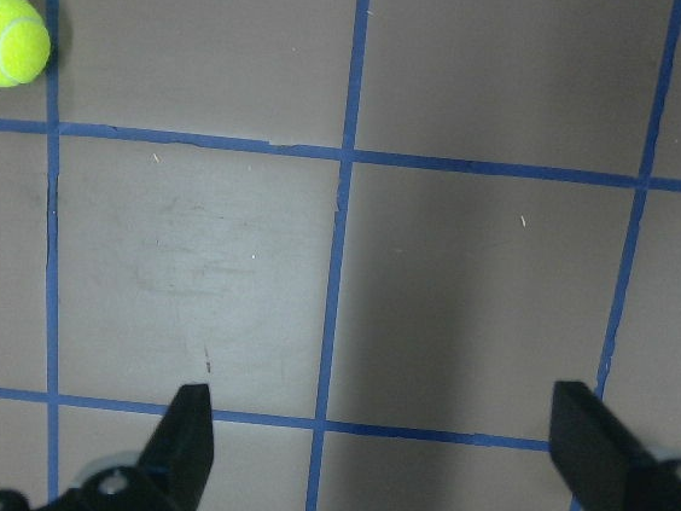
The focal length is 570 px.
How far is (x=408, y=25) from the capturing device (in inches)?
17.19

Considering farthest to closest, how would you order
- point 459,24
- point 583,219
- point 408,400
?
1. point 408,400
2. point 583,219
3. point 459,24

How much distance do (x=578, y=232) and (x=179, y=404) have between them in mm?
413

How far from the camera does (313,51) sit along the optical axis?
0.44 meters

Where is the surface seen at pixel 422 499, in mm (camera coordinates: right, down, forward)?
(75, 223, 516)

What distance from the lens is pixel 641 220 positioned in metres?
0.46

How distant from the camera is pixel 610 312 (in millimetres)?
479

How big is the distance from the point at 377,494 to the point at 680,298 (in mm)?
314

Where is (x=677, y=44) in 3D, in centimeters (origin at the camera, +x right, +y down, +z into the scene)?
(26.1, -16.4, 43.6)

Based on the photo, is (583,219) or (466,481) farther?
(466,481)

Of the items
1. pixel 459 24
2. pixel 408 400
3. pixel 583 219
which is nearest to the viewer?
pixel 459 24

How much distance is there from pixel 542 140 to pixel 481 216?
77mm

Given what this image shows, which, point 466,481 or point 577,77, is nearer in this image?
point 577,77

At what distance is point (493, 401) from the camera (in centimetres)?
49.6

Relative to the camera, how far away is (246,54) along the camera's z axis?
44.3 cm

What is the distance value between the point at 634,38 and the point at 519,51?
0.290 ft

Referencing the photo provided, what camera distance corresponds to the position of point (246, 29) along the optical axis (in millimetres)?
439

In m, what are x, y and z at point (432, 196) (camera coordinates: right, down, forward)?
(0.075, -0.048, 0.462)

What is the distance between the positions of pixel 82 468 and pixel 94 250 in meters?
0.20

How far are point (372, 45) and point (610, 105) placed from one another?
0.19 meters

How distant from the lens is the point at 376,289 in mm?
478

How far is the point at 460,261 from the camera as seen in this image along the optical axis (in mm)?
472

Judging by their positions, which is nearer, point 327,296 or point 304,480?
point 327,296
